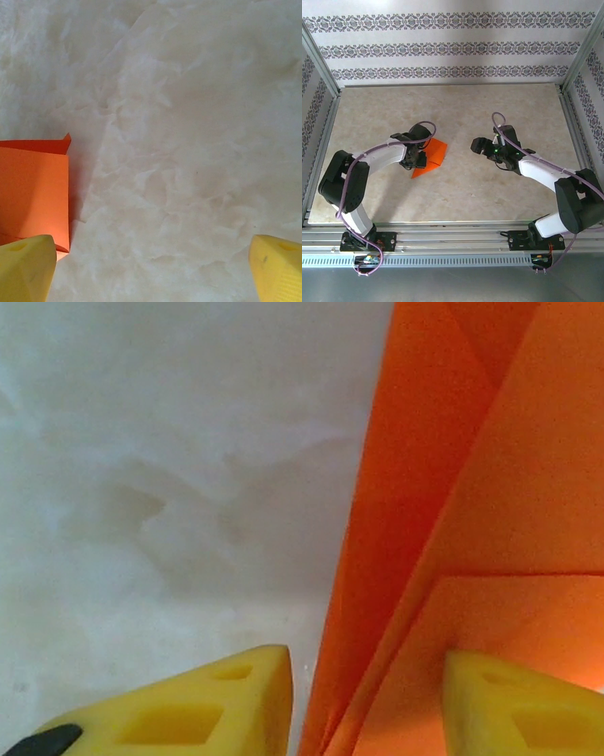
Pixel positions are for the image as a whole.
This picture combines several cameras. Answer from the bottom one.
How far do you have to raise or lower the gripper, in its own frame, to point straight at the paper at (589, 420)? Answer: 4.5 cm up
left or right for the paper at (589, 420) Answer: right
